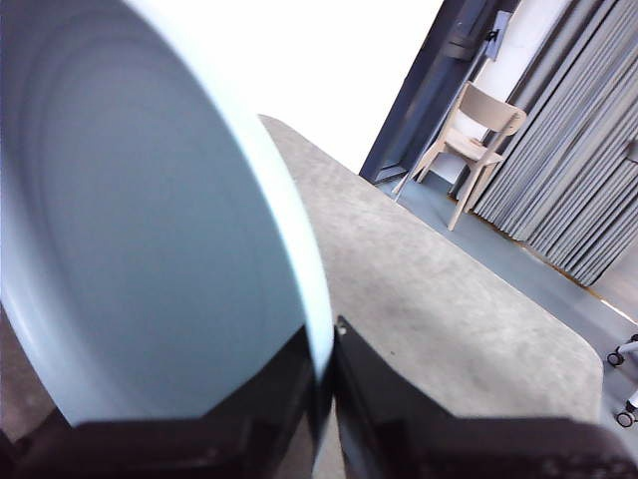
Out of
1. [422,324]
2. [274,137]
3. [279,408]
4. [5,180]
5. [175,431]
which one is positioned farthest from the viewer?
[274,137]

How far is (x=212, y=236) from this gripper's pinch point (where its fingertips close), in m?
0.054

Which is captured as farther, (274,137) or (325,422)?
(274,137)

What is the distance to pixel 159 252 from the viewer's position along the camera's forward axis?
16.4 centimetres

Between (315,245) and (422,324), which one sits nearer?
(315,245)

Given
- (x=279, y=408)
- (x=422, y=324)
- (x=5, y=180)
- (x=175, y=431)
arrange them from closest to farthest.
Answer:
1. (x=175, y=431)
2. (x=279, y=408)
3. (x=5, y=180)
4. (x=422, y=324)

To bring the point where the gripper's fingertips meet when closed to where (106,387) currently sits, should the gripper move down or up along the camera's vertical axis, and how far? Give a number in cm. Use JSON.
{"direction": "down", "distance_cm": 3.8}

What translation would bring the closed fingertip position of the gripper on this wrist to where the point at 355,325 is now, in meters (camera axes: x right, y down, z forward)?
(0.035, 0.077, 0.437)

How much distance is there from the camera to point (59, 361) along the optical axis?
0.697ft

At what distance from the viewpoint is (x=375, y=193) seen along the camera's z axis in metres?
0.927

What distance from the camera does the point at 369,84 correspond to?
134.7cm

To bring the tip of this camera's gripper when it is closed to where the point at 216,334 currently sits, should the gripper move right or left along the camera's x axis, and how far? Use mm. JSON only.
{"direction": "left", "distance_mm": 40}

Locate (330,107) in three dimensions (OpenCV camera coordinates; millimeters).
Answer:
(11, -367, 1253)

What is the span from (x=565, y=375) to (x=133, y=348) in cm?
65.5

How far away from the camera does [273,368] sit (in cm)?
9.8

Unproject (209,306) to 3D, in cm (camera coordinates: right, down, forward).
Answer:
(-4.1, 2.3, 15.9)

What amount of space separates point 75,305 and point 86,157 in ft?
0.261

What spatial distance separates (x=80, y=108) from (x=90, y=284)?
7.8 cm

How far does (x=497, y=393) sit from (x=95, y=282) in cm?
51.6

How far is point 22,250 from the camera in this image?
21.0 centimetres

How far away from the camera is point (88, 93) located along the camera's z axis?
15.5 centimetres

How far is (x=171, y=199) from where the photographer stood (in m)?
0.151

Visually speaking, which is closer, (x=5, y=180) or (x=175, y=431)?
(x=175, y=431)

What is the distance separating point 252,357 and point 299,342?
5.0 centimetres

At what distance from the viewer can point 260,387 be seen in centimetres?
9.0

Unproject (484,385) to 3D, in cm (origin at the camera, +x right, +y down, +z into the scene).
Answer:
(19.8, 18.2, 57.0)

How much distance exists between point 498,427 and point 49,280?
0.710 ft
